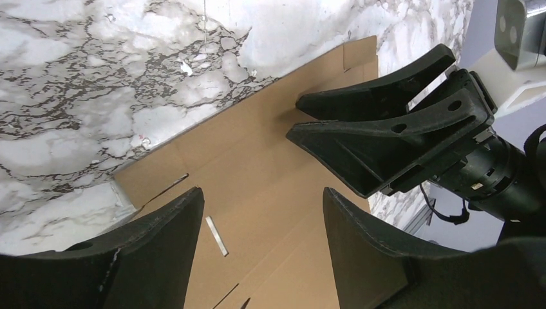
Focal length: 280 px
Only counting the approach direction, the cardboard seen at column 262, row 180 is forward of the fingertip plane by 2.5 inches.
